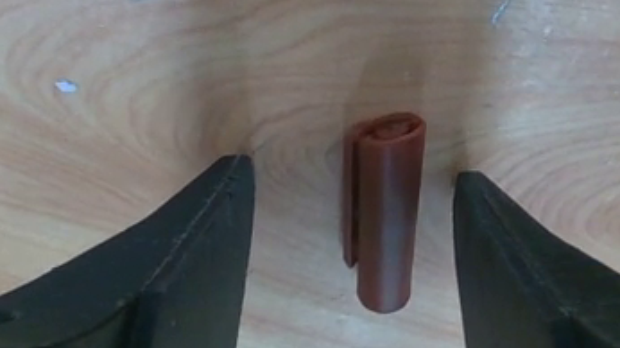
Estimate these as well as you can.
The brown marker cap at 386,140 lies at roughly 0.137 m from the camera.
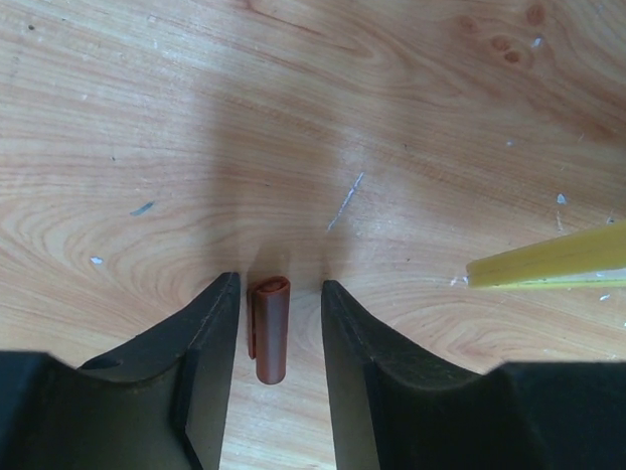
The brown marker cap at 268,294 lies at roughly 0.142 m from the camera.
